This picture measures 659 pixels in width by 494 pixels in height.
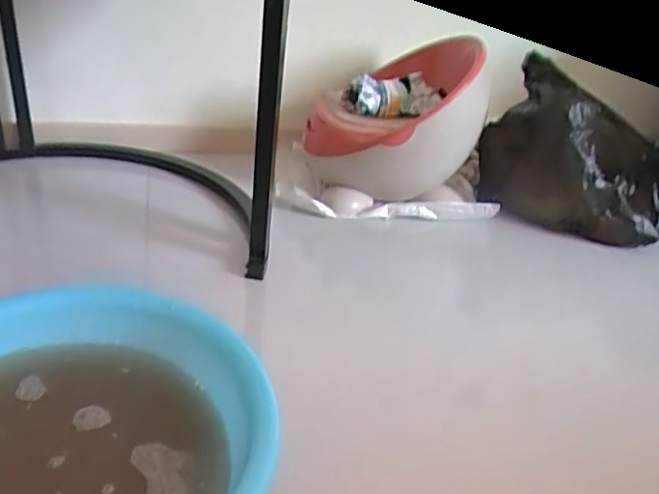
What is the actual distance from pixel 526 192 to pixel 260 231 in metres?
0.58

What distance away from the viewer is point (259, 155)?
0.86 metres

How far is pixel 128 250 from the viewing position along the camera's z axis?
106.8 cm

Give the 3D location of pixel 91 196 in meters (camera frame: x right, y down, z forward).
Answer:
(-0.463, -0.099, 1.127)

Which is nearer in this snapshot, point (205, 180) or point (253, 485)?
point (253, 485)

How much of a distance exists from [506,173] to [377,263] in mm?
315

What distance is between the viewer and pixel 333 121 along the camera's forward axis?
1086mm

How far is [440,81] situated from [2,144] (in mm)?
915

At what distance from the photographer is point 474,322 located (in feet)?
4.16

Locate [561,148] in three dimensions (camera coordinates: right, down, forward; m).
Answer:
(0.424, -0.182, 1.112)

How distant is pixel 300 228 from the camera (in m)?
1.14

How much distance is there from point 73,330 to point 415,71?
0.81 meters

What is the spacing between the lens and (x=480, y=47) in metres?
1.07

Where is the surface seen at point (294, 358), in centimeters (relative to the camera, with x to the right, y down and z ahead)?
(-8.0, 25.6, 135.9)

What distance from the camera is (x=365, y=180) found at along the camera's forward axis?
3.703 feet

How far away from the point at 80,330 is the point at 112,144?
2.555 feet

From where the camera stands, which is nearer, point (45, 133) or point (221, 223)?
point (221, 223)

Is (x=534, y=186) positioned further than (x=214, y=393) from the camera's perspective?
Yes

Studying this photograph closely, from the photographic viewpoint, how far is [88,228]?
3.622ft

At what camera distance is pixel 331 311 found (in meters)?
1.28

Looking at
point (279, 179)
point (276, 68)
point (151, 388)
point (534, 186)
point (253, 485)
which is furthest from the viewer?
point (279, 179)

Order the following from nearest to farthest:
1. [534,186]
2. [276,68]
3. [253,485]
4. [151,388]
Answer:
[253,485] < [151,388] < [276,68] < [534,186]

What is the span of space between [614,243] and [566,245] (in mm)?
79
